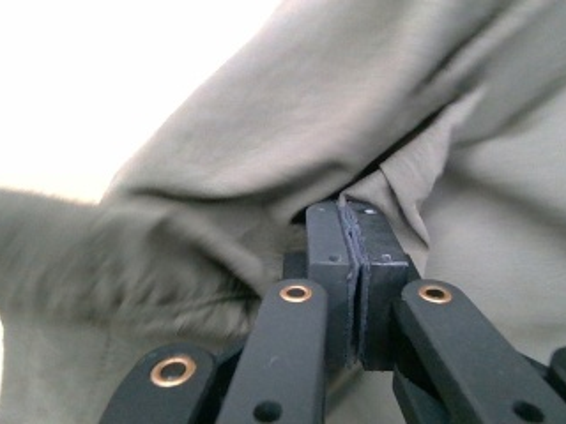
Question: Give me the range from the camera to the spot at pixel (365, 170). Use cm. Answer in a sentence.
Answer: The spot at pixel (365, 170) lies at roughly 15.2 centimetres from the camera.

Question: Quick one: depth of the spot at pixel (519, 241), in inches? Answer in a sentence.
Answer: From the viewpoint of this photo, the spot at pixel (519, 241) is 6.1 inches away.

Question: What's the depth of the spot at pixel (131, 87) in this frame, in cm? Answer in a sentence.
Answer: The z-distance from the camera to the spot at pixel (131, 87) is 19.2 centimetres.

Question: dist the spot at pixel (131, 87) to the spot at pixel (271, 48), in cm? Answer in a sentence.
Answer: The segment joining the spot at pixel (131, 87) and the spot at pixel (271, 48) has a length of 8.9 centimetres.

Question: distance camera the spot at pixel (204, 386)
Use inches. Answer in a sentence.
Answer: From the viewpoint of this photo, the spot at pixel (204, 386) is 2.2 inches away.

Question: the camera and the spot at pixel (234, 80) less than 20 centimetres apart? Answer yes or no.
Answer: Yes

